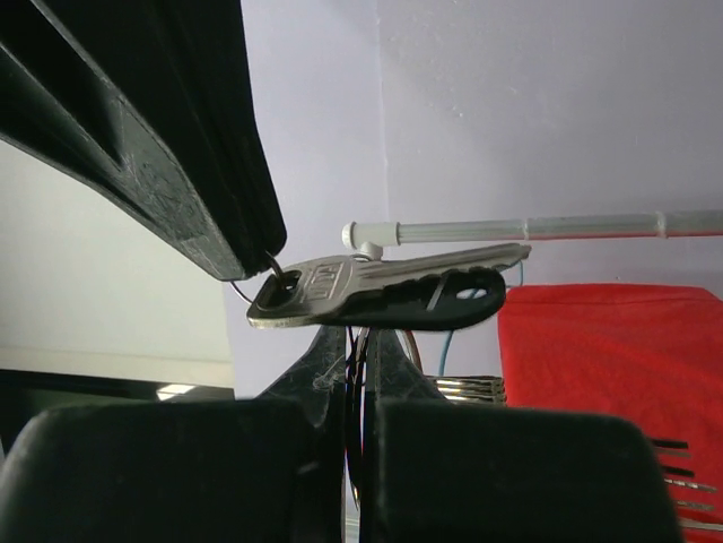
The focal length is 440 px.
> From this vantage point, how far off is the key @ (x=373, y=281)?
88 mm from the camera.
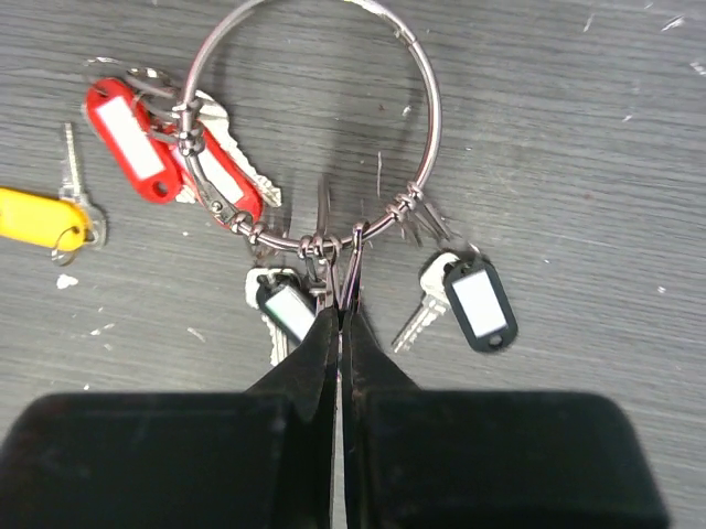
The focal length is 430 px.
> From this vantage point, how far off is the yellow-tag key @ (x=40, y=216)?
182 mm from the camera.
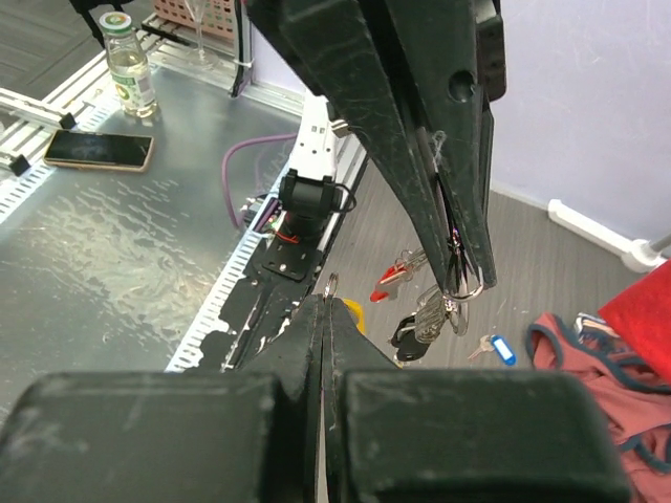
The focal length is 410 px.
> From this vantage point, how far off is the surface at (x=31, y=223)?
619 mm from the camera.
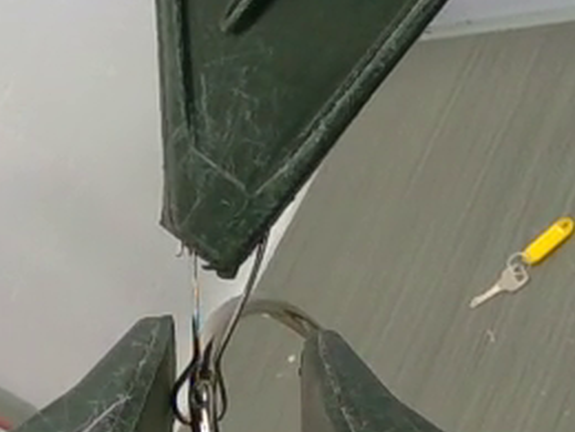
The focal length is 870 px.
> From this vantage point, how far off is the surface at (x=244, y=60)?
134 mm from the camera.
